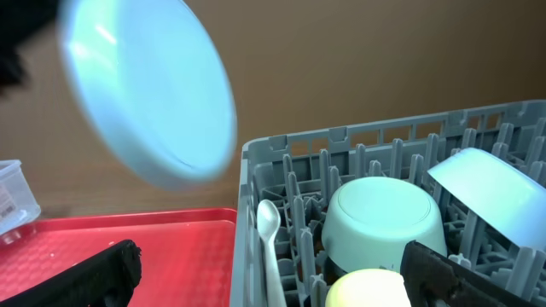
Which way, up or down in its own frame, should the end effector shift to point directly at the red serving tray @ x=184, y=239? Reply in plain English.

Go down.

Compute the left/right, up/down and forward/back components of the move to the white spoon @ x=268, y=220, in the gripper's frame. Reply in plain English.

You'd move 4 mm left, 135 mm down and 190 mm forward.

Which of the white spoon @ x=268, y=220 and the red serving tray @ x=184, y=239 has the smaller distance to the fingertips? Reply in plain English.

I'd say the white spoon.

